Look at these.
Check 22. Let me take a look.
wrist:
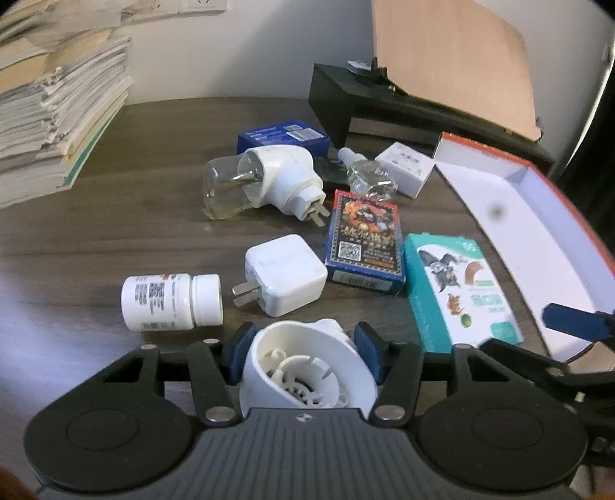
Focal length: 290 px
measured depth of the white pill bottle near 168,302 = 13.5 cm
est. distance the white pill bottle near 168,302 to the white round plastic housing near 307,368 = 7.9 cm
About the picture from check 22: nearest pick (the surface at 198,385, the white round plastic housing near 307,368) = the surface at 198,385
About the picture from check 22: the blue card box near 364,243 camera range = 20.7 cm
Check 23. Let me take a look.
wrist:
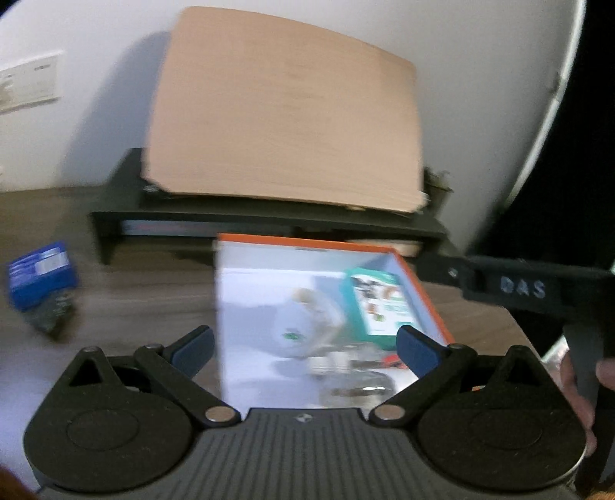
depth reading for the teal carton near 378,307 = 30.5 cm
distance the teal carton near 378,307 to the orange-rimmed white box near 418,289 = 6.4 cm
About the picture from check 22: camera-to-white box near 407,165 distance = 29.4 cm
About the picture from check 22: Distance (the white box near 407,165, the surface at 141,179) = 28.7 cm
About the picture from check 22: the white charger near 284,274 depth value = 16.6 cm
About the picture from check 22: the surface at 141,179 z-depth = 25.3 cm
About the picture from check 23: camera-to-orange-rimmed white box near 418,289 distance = 33.0 cm
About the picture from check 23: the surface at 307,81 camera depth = 33.0 cm
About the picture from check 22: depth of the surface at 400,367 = 8.1 cm
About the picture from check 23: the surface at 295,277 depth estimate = 35.5 cm
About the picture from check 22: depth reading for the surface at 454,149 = 36.1 cm
